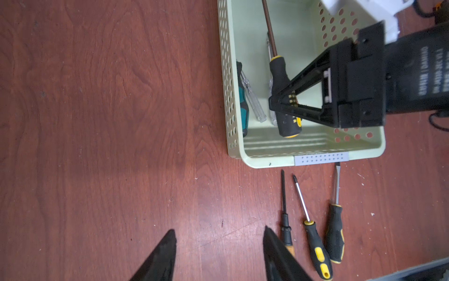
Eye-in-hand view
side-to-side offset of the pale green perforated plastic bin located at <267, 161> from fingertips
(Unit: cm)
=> 5.0 cm right
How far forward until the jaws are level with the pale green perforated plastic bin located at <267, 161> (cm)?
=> about 8.1 cm
